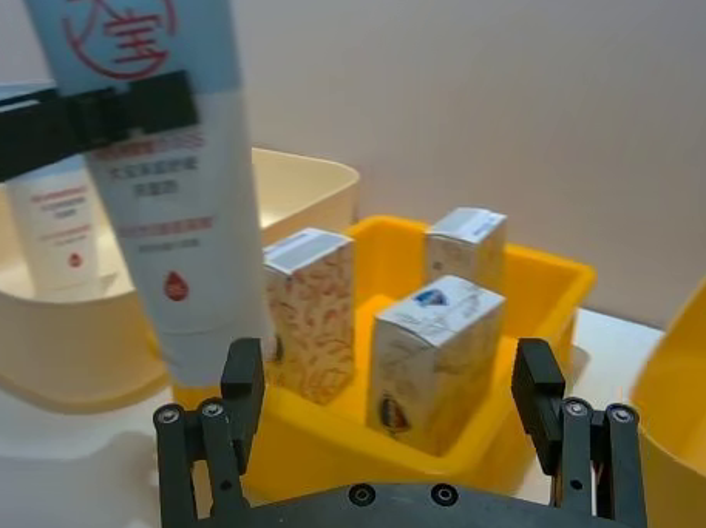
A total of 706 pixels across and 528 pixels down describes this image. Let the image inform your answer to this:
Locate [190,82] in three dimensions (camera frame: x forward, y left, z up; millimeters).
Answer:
(197, 53, 60)

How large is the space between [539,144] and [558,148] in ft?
0.05

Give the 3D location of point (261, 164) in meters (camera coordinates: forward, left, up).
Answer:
(0.644, 0.097, 0.107)

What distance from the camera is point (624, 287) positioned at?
49.4 cm

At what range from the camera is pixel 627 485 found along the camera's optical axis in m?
0.13

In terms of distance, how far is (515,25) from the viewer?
467 millimetres

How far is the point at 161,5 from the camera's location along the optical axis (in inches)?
7.35

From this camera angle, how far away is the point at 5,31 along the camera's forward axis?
2.543ft

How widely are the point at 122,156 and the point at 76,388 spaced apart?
0.21m

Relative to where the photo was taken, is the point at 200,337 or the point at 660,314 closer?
the point at 200,337

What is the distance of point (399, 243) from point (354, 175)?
12.6 centimetres

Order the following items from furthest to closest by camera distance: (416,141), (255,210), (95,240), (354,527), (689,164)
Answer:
(416,141), (95,240), (689,164), (255,210), (354,527)

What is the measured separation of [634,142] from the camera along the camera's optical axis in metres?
0.45

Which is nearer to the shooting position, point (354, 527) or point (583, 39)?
point (354, 527)

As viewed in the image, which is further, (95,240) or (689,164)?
(95,240)

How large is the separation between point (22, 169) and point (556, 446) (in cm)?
17.4

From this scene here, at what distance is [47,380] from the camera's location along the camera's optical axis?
359mm

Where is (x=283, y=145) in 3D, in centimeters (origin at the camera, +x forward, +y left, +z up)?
(63.9, 7.3, 12.6)

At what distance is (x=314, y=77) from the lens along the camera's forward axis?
58.7cm

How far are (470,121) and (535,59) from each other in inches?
2.90

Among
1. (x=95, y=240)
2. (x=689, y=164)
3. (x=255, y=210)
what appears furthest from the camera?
(x=95, y=240)

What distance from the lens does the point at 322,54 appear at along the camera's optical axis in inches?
22.55

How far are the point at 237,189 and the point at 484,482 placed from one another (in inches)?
7.42
